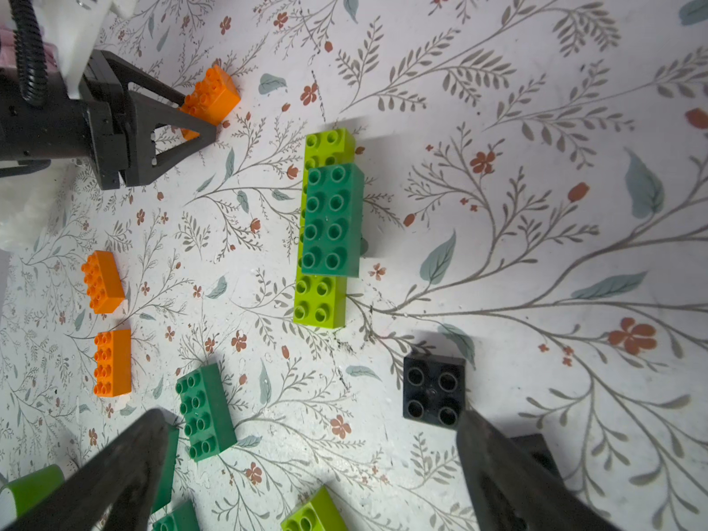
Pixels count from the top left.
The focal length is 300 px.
Q1. If someone said the lime green brick near (321, 509) is to the right of the orange brick near (105, 292) in this photo, would they be right?
A1. yes

Q2. If this image were projected onto a thin screen and watched from in front of the screen, would the dark green lego brick near (208, 426) appear to the right or left of the lime green brick near (321, 509)?
A2. left

Q3. Moving the dark green lego brick near (208, 426) which way, right or left, would make it more off-centre in the picture?
A3. left

Q4. If I push the orange brick near (105, 292) from its right side, will it move away from the centre or toward the centre of the photo?
A4. away from the centre

Q5. Suppose a laser rangefinder on the camera measures both. Which reflection returns sooner, the orange brick near (105, 292) or the lime green brick near (321, 509)?
A5. the lime green brick

